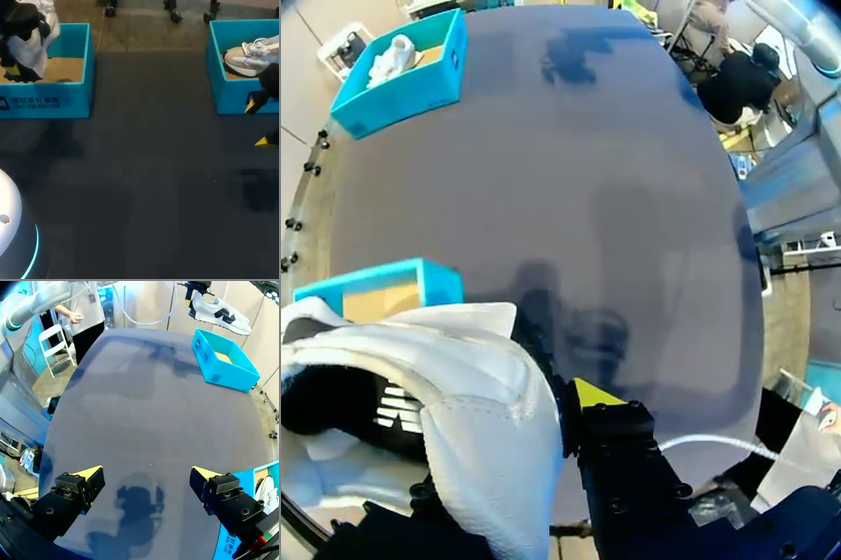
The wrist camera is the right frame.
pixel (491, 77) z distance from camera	0.438 metres.
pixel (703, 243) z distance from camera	0.440 metres.
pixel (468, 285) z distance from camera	0.395 metres.
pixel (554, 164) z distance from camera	0.427 metres.
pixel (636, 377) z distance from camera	0.405 metres.
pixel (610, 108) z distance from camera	0.452 metres.
